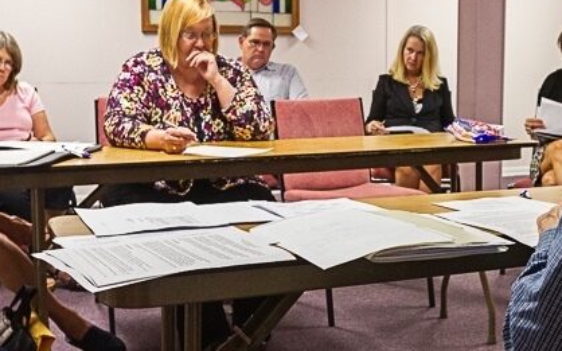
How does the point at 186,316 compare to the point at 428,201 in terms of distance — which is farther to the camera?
the point at 428,201

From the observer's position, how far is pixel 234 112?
289cm

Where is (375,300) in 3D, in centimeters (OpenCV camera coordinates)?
(41, 54, 342)

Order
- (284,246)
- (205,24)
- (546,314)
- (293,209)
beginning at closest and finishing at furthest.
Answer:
(546,314) < (284,246) < (293,209) < (205,24)

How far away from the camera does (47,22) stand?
18.3ft

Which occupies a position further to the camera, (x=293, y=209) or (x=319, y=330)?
(x=319, y=330)

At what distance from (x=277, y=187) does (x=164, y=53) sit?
1.30 m

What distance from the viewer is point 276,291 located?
1074 millimetres

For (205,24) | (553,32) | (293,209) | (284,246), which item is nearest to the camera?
(284,246)

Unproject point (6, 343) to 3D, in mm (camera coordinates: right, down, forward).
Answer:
(-759, 466, 2255)

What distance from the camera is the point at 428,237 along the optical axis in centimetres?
119

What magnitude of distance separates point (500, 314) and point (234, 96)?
1384 mm

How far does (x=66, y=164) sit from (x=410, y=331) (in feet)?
4.81

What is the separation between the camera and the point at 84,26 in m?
5.65

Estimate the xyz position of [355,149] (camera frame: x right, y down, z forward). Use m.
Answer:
(0.25, -0.08, 2.61)

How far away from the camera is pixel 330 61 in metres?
6.29

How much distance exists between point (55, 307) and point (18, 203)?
93cm

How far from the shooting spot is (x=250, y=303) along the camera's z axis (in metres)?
2.83

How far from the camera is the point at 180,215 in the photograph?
1.43m

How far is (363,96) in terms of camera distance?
21.1 feet

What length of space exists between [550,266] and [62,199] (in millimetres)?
3210

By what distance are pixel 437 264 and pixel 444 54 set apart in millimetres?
5788

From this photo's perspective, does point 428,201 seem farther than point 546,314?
Yes
